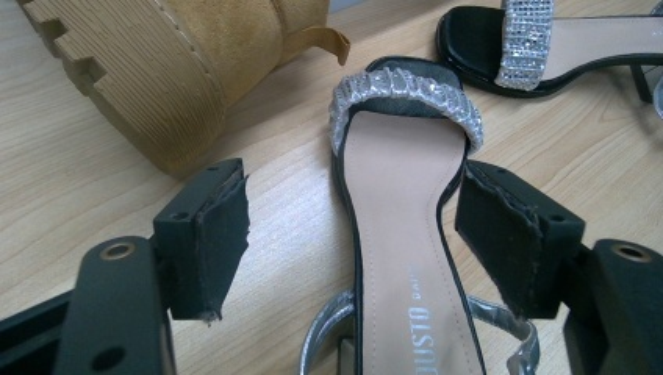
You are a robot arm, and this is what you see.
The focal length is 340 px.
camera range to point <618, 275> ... 60 mm
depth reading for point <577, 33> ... 277 mm
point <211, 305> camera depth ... 80 mm
